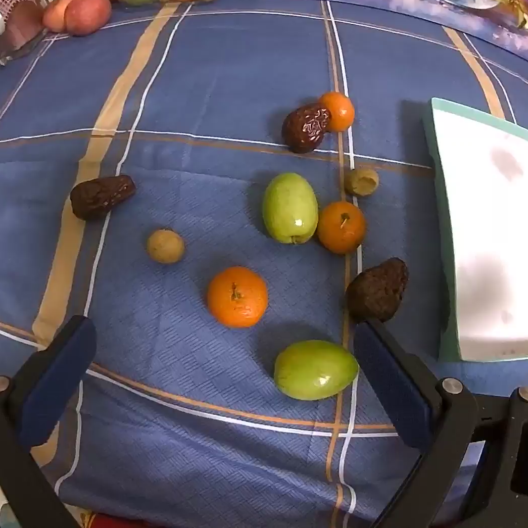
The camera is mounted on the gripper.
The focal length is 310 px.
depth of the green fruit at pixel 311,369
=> 15.5 cm.
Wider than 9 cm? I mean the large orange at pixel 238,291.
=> No.
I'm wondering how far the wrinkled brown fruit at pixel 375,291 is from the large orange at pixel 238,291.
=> 8.6 cm.
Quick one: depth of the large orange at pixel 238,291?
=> 18.1 cm.
